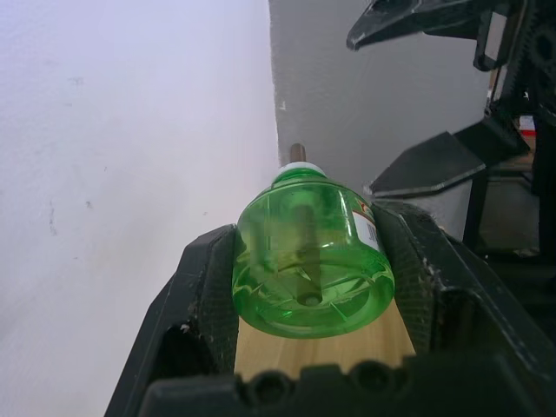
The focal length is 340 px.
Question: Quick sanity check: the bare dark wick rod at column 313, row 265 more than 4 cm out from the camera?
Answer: Yes

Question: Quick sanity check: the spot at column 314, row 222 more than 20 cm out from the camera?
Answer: No

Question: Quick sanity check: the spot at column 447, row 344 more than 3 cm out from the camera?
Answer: Yes

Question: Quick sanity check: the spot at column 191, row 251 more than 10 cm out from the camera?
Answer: No

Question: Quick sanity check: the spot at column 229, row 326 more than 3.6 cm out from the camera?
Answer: Yes

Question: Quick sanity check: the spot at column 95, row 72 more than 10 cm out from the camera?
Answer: Yes

